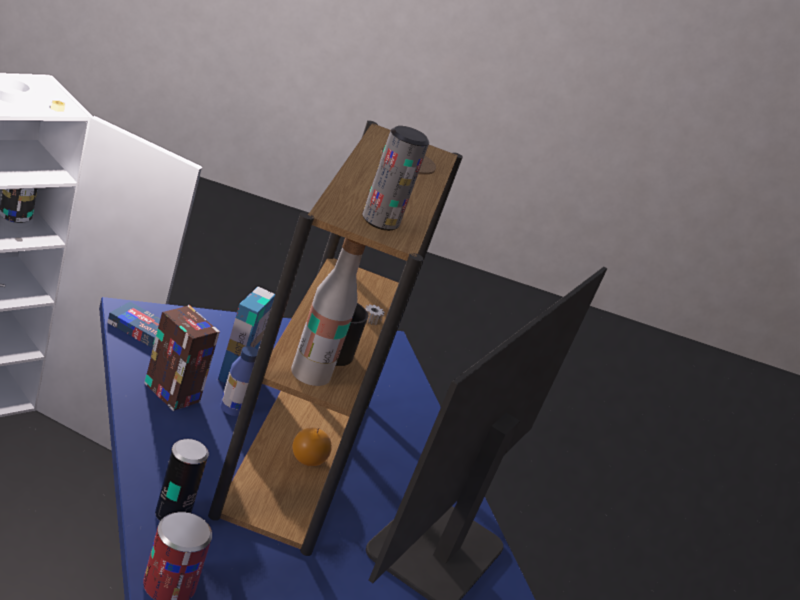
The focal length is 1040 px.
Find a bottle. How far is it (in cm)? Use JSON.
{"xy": [329, 319], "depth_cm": 145.5}
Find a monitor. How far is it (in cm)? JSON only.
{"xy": [474, 455], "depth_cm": 156.9}
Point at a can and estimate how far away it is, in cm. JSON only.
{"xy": [177, 557], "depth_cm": 139.1}
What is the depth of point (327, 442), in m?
1.755
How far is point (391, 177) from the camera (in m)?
1.359
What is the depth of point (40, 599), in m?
2.438
